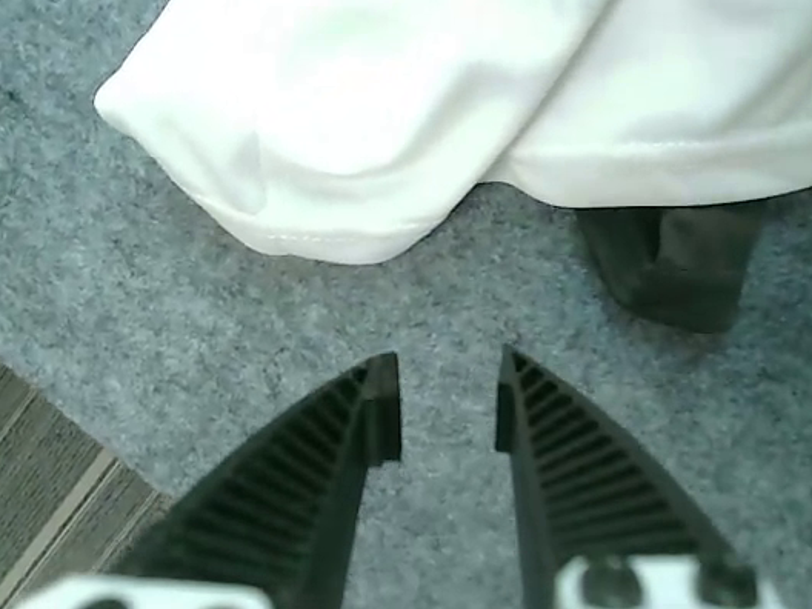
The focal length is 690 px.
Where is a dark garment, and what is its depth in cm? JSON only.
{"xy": [674, 265], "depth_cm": 18.6}
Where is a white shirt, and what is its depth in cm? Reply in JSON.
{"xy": [457, 56], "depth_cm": 16.1}
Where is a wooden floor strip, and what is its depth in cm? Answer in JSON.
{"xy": [20, 503], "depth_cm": 99.7}
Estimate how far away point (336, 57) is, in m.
0.17
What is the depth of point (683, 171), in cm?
17.7
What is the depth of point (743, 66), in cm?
16.0
